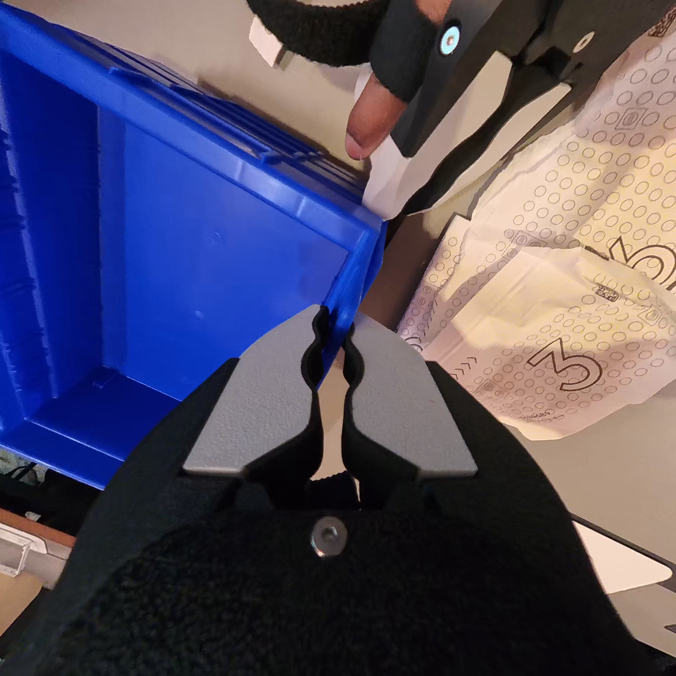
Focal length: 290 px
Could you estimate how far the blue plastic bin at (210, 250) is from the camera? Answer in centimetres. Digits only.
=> 23.4
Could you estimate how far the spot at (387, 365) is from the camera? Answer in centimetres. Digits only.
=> 9.3
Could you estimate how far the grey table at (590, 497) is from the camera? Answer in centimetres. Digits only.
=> 34.0
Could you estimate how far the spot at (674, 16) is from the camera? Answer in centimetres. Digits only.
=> 13.8
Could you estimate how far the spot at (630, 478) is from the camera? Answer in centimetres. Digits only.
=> 31.3
